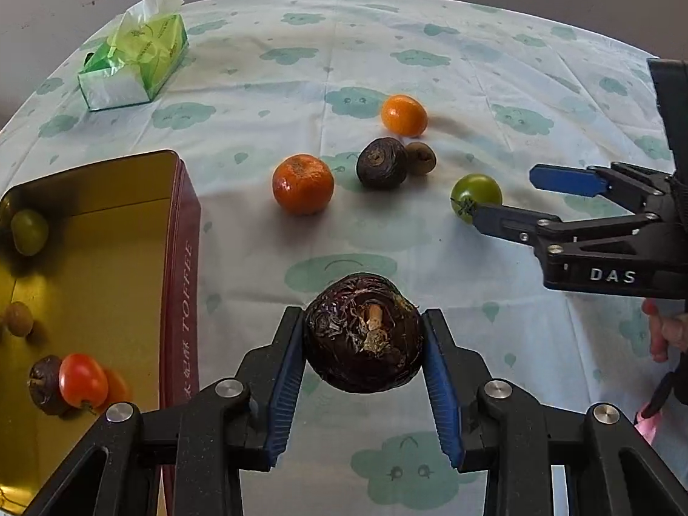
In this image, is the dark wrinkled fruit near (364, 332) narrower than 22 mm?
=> No
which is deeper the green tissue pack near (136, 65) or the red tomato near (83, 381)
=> The green tissue pack
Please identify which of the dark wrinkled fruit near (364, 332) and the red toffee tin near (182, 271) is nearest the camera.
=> The dark wrinkled fruit
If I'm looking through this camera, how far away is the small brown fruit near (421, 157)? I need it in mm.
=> 275 mm
